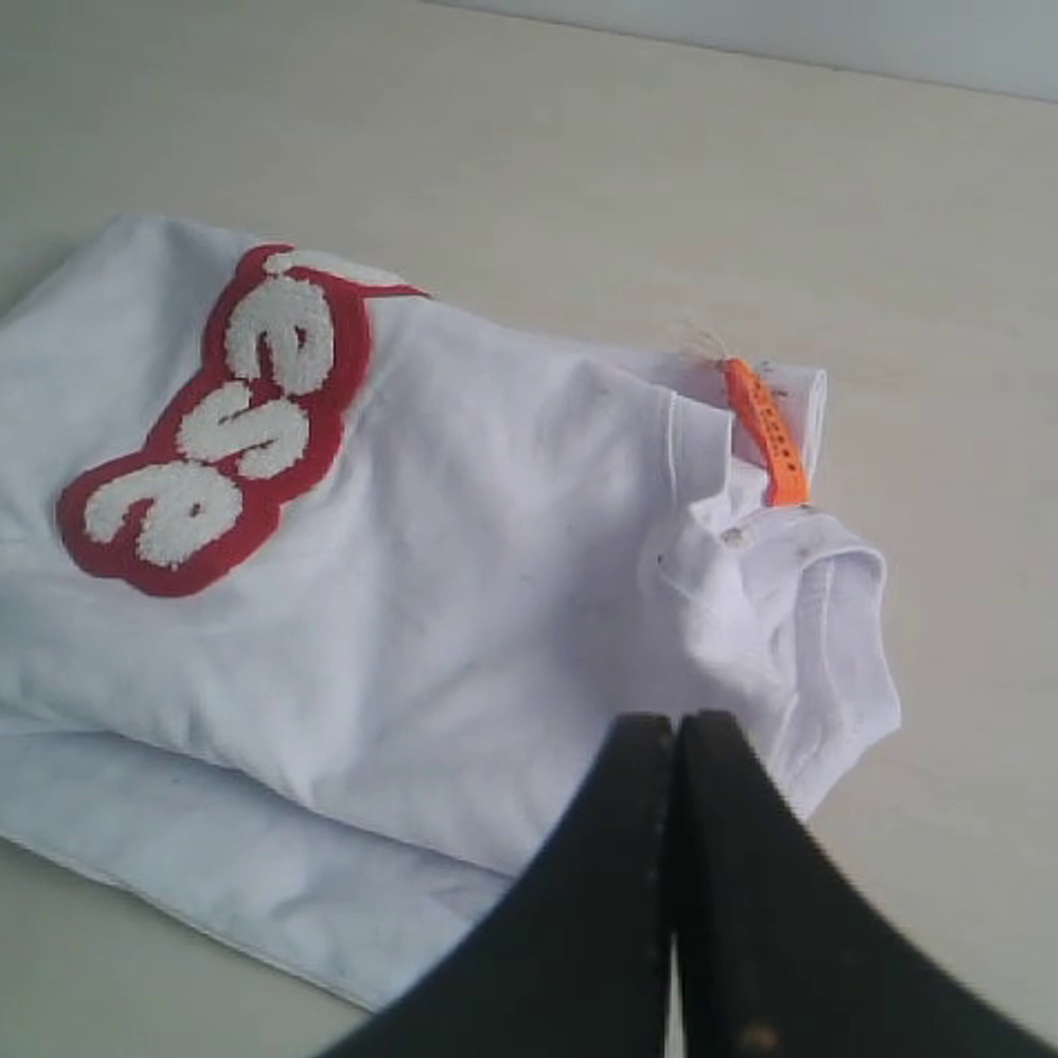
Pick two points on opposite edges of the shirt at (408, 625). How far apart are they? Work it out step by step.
Real span ~ 20.1 cm
Edges: (322, 985), (483, 317)
Apparent span = sqrt((483 - 322)**2 + (985 - 317)**2) = 687 px
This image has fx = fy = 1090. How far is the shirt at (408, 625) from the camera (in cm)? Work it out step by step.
Distance from the camera = focal length * real span / apparent span = 1090 * 20.1 / 687 = 31.9 cm
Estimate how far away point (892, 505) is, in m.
0.370
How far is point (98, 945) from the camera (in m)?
0.288
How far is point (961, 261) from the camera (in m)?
0.451
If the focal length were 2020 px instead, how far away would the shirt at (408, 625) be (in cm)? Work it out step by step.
Distance from the camera = focal length * real span / apparent span = 2020 * 20.1 / 687 = 59.1 cm
